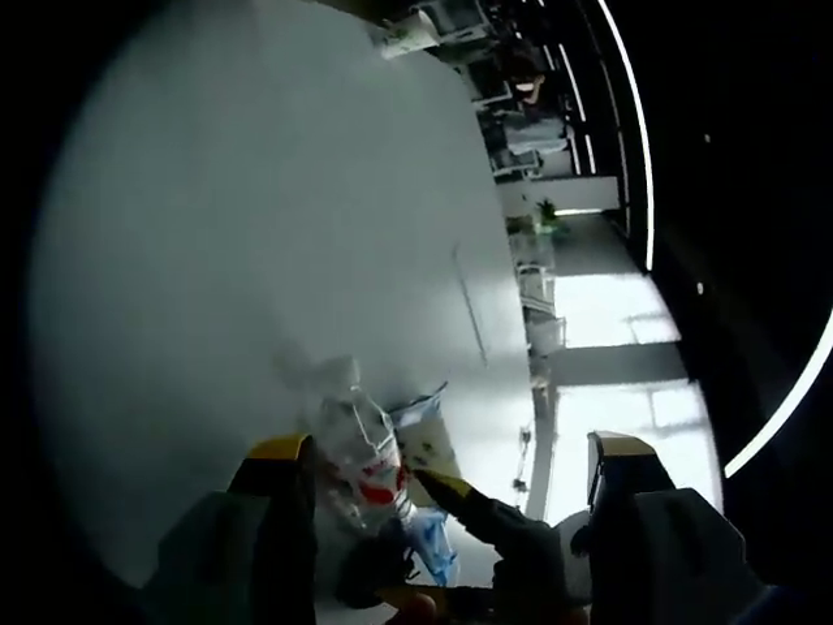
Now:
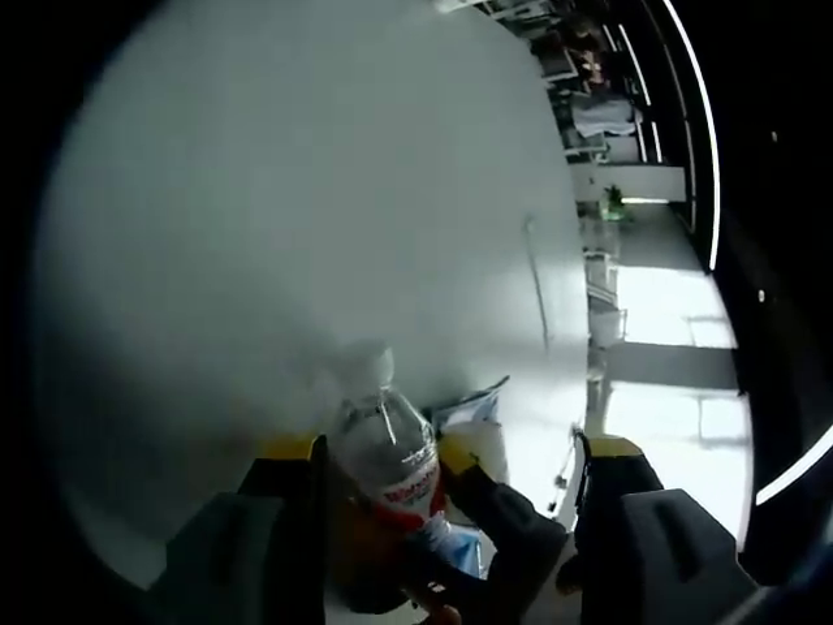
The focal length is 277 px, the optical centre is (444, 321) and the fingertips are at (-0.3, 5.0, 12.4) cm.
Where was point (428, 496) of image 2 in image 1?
[394, 472]
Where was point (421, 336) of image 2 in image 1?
[373, 352]
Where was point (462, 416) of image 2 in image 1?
[412, 417]
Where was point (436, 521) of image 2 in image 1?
[402, 497]
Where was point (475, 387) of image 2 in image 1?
[421, 391]
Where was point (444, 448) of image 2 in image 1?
[402, 438]
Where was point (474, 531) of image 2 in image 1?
[437, 512]
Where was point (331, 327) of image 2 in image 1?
[303, 344]
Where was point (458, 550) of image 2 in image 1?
[427, 530]
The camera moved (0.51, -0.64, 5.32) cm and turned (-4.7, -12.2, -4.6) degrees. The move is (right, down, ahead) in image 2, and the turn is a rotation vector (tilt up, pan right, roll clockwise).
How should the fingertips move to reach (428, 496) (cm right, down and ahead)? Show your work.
Same point in image 1: (394, 472)
Lens distortion: too large to triangulate
Depth by eye ≈ 13.6 cm
Right of the camera ≈ -0.9 cm
Down from the camera ≈ 10.0 cm
Offset = (right, down, depth) - fingertips = (-0.9, 10.0, 13.6) - (-0.3, 5.0, 12.4) = (-0.6, 5.0, 1.2) cm
Between the fingers? no
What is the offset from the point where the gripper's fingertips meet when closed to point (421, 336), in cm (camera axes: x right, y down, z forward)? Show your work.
Same point in image 1: (373, 352)
Lens distortion: too large to triangulate
Depth by eye ≈ 21.4 cm
Right of the camera = (x - centre x) · depth / focal length = (421 - 444) · 21.4 / 277 = -1.8 cm
Down from the camera = (y - centre y) · depth / focal length = (336 - 321) · 21.4 / 277 = 1.2 cm
Offset = (right, down, depth) - fingertips = (-1.8, 1.2, 21.4) - (-0.3, 5.0, 12.4) = (-1.5, -3.8, 9.0) cm
Between the fingers? no
